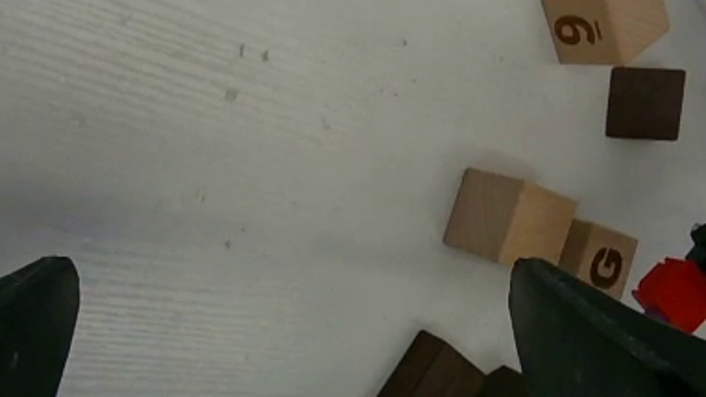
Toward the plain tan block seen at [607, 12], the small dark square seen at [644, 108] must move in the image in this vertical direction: up.
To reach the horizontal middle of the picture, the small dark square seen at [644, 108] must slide left.
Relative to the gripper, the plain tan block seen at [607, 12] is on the right.
